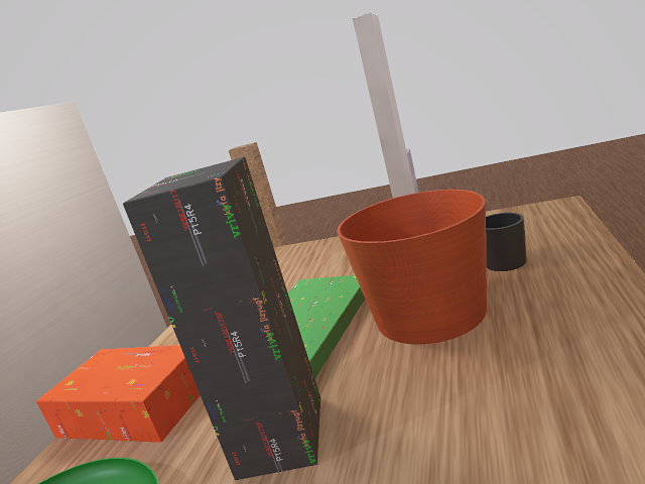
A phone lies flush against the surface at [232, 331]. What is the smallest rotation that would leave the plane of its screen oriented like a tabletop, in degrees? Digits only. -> 90
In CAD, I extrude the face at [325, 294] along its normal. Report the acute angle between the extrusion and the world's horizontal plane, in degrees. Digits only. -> 90
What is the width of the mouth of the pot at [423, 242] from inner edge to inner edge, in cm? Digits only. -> 15.3
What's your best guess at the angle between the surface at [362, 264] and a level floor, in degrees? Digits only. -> 82
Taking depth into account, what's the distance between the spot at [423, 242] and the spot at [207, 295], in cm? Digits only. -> 21.1
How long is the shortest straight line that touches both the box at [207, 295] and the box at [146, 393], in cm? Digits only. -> 7.9
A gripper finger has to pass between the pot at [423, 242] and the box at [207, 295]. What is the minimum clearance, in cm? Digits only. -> 9.2
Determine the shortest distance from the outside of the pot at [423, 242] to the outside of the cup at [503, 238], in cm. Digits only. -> 4.6
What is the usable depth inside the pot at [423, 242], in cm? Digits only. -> 11.7
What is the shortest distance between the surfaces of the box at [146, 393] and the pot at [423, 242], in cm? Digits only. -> 18.9
